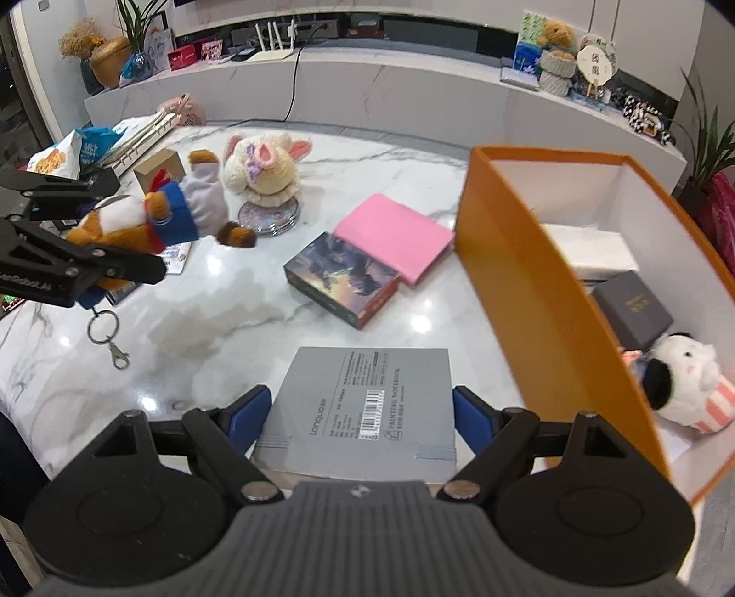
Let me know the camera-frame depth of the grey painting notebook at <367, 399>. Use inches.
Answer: 4.8 in
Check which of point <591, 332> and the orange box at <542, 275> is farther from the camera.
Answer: The orange box at <542, 275>
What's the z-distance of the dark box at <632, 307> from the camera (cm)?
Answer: 24.7 cm
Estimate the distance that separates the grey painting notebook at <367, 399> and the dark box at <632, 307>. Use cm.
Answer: 28.6 cm
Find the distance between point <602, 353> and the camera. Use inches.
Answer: 5.9 in
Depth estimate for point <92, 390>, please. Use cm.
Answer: 24.5 cm
